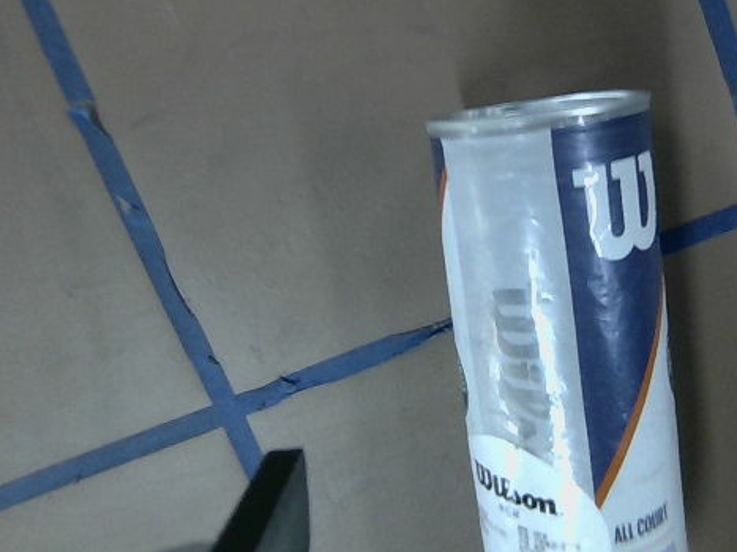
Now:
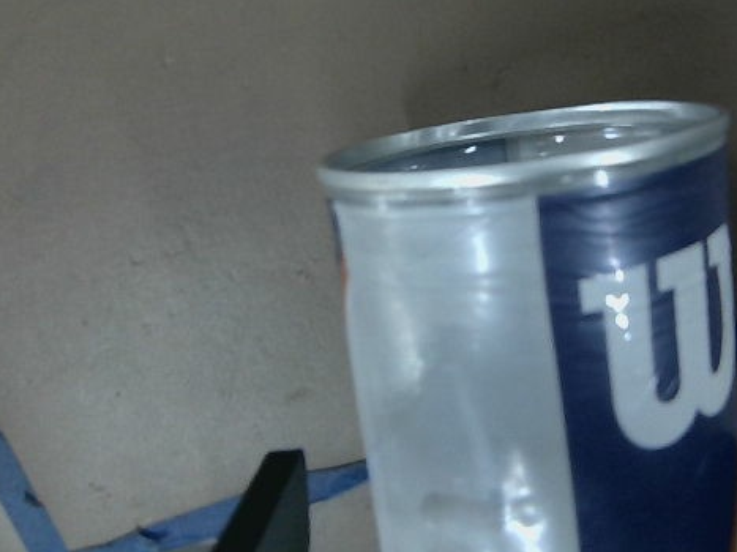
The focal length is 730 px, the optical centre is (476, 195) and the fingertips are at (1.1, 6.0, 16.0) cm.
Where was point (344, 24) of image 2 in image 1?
[412, 52]
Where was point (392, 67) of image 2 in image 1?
[443, 77]
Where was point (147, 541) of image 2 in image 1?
[287, 385]
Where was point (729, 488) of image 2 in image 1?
[655, 290]
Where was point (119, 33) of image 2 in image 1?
[275, 61]
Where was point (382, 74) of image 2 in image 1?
[437, 82]
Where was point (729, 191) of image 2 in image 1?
[652, 137]
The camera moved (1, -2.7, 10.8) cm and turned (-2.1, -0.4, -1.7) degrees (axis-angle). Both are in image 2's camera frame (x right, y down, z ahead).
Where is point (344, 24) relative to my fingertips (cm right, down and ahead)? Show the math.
Match in image 1: (412, 52)
Lens distortion: small
Without the rotation = (412, 52) rotated by (2.1, 0.4, 1.7) degrees = (421, 22)
Disparity in x = 421 − 344 = 77 px
Pixels from centre = 421 − 476 = -55 px
Depth = (focal length × move right − pixels from centre × move ahead) ÷ disparity = (730 × 1 − (-55) × 10.8) ÷ 77 = (730 − (-594)) ÷ 77 = 1324 ÷ 77 = 17.2 cm
Right of the camera = (x − centre x) × depth ÷ focal length = (344 − 476) × 17.2 ÷ 730 = -3.1 cm
Down from the camera = (y − centre y) × depth ÷ focal length = (24 − 195) × 17.2 ÷ 730 = -4.0 cm
From the fingertips = (right, down, depth) − fingertips = (-3.1, -4.0, 17.2) − (1.1, 6.0, 16.0) = (-4.2, -10.0, 1.2) cm
Would closing now pinch that exact spot? no
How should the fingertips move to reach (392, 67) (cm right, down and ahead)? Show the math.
Match in image 1: (443, 77)
Lens distortion: small
Without the rotation = (443, 77) rotated by (2.1, 0.4, 1.7) degrees = (452, 49)
Disparity in x = 452 − 392 = 60 px
Pixels from centre = 452 − 476 = -24 px
Depth = (focal length × move right − pixels from centre × move ahead) ÷ disparity = (730 × 1 − (-24) × 10.8) ÷ 60 = (730 − (-259.2)) ÷ 60 = 989.2 ÷ 60 = 16.5 cm
Right of the camera = (x − centre x) × depth ÷ focal length = (392 − 476) × 16.5 ÷ 730 = -1.9 cm
Down from the camera = (y − centre y) × depth ÷ focal length = (67 − 195) × 16.5 ÷ 730 = -2.9 cm
From the fingertips = (right, down, depth) − fingertips = (-1.9, -2.9, 16.5) − (1.1, 6.0, 16.0) = (-3.0, -8.9, 0.5) cm
Would closing now pinch that exact spot? no
